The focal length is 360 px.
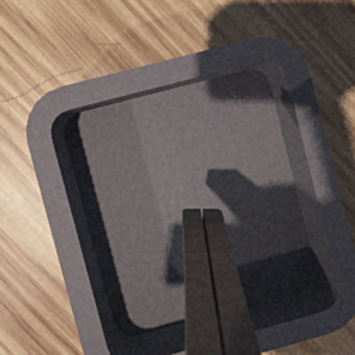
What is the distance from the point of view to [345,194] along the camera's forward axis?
5.75 inches

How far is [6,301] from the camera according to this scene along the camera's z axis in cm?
14.2

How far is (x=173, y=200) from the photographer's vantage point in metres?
0.138

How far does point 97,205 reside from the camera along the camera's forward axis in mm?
136

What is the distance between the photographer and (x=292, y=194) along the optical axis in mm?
141

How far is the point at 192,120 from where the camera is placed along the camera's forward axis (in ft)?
0.442

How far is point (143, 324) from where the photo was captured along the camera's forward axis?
0.144 meters

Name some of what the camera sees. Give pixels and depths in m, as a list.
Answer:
- tray (179, 163): 0.137 m

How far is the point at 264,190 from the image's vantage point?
0.140 metres

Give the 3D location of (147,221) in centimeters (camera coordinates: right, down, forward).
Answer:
(-1.1, 1.6, 13.9)
